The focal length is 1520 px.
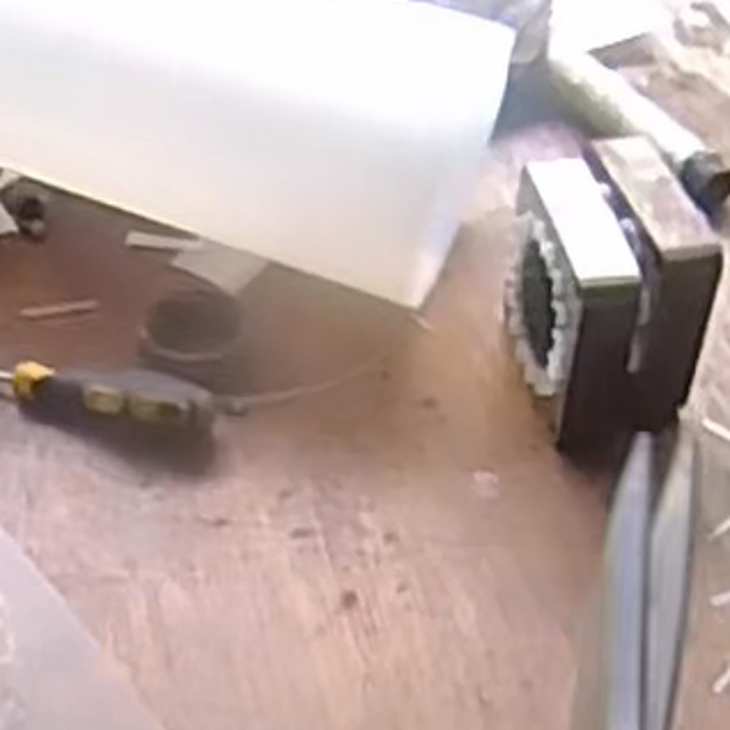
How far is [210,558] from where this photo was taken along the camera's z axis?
0.501 m

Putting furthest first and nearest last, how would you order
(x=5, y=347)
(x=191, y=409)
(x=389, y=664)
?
(x=5, y=347) → (x=191, y=409) → (x=389, y=664)

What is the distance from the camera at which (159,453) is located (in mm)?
534

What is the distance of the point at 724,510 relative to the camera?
1.730 ft

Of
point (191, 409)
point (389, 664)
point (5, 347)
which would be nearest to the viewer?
point (389, 664)

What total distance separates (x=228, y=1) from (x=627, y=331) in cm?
31.3

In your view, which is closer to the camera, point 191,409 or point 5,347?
point 191,409

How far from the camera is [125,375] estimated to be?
1.776 feet

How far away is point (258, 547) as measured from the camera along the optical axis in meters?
0.505

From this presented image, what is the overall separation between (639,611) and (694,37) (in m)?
0.519

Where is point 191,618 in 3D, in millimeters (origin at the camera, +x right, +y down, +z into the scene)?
(-56, 82, 484)

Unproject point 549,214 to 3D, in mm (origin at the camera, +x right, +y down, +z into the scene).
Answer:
(62, -50, 520)

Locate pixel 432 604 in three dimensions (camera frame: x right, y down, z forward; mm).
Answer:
(21, 77, 490)

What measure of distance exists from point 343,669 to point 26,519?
4.79 inches

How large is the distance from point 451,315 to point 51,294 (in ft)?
0.518

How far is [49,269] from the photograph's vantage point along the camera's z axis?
606 millimetres

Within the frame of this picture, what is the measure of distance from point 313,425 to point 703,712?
16.7cm

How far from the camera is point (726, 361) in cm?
57.9

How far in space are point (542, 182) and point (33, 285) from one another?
0.206 meters

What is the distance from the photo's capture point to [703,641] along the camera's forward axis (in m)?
0.486

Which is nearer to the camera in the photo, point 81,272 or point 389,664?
point 389,664

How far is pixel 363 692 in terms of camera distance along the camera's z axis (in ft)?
1.527
